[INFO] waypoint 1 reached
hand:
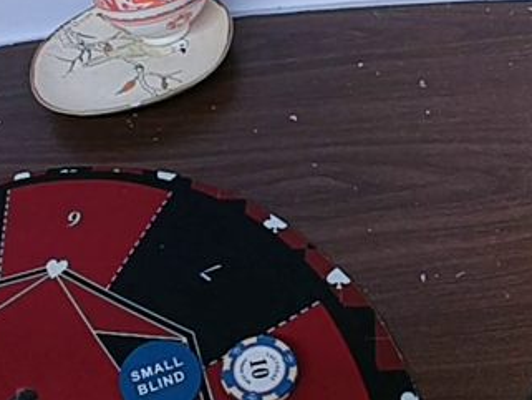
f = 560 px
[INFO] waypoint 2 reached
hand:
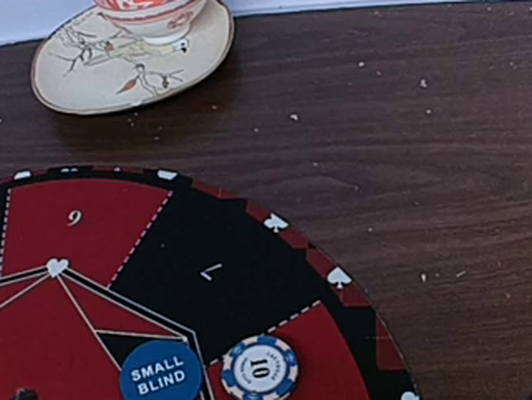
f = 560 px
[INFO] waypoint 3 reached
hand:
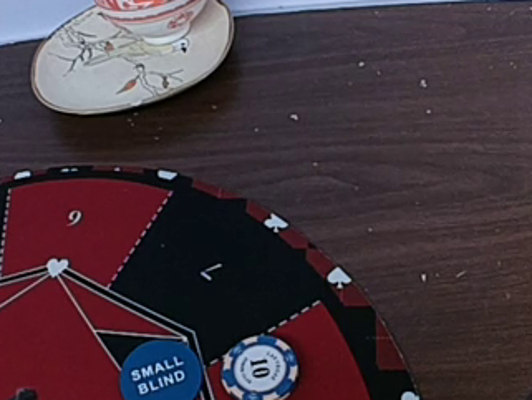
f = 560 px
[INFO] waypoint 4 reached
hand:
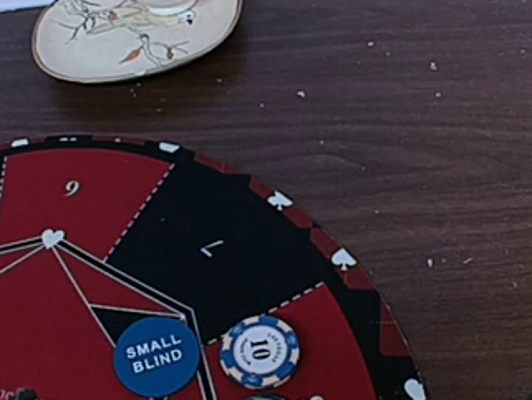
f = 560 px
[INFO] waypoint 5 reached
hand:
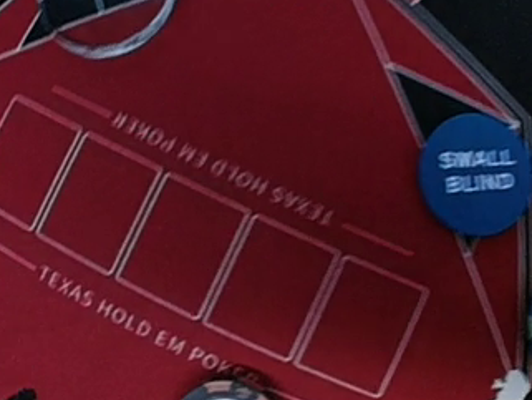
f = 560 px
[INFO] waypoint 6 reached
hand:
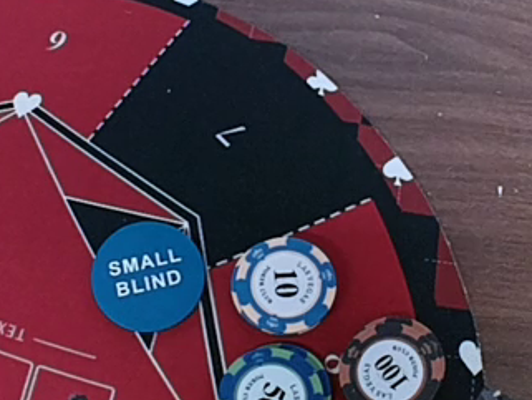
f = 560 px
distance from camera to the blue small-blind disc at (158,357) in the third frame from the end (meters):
0.30
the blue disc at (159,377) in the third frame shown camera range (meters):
0.31
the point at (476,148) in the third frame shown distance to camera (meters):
0.40
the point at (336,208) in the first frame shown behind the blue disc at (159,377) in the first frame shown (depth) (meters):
0.07
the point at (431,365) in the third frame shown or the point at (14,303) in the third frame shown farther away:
point at (14,303) in the third frame shown
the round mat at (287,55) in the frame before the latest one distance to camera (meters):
0.22
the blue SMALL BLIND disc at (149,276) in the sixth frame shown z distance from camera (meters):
0.23
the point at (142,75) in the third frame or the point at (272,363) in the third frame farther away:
point at (142,75) in the third frame
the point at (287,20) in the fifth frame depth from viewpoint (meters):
0.22
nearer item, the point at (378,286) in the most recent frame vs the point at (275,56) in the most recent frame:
point at (378,286) in the most recent frame
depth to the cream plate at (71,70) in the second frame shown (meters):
0.51
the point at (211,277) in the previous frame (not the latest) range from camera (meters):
0.21
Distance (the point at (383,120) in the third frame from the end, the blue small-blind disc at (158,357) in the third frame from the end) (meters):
0.23
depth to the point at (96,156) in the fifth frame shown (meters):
0.21
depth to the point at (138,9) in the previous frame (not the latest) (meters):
0.22
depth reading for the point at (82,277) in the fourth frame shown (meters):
0.34
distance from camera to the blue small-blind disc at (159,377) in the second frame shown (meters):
0.31
